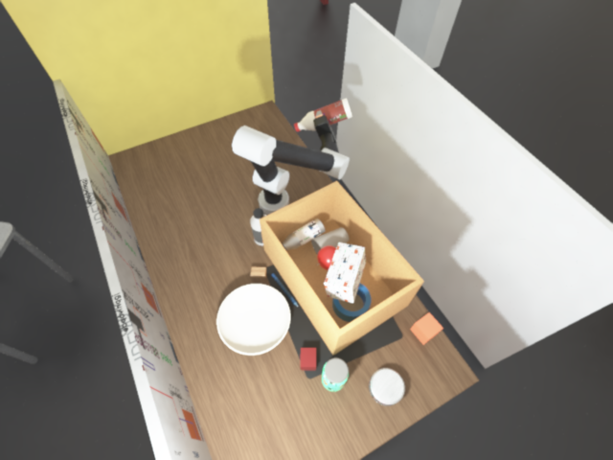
Prompt: How far back from the lens is pixel (510, 330)? I need it in m.
Response: 1.33 meters

Prompt: distance from camera to the bowl at pixel (253, 319)? I need it in m.
Response: 1.04 meters

Prompt: The bottle at pixel (330, 113) vs the jar at pixel (334, 374), which is nearer the lens?
Response: the jar

Prompt: What is the depth value of pixel (374, 373)? I need it in m.
Response: 0.94 meters

